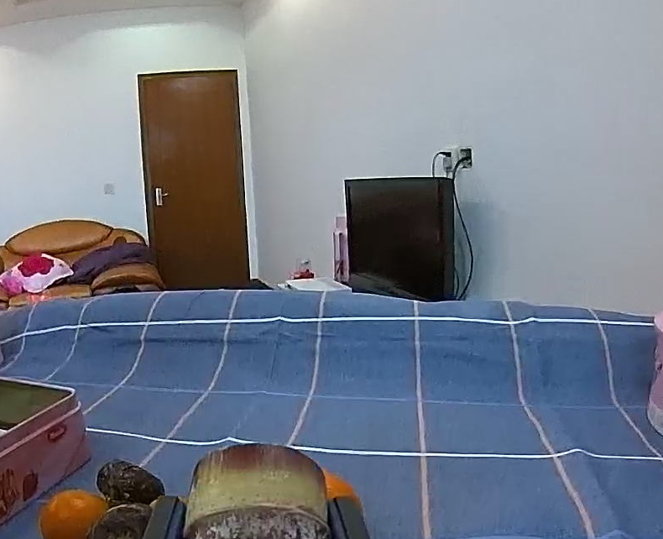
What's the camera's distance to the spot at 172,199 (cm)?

Around 433.7 centimeters.

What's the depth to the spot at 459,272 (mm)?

Around 1822 millimeters.

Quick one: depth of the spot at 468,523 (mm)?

Around 237 millimeters.

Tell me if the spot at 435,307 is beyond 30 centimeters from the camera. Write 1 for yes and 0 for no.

1

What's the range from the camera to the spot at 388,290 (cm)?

Around 205.7 centimeters.

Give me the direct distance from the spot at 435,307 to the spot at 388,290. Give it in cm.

Around 158.8 centimeters.

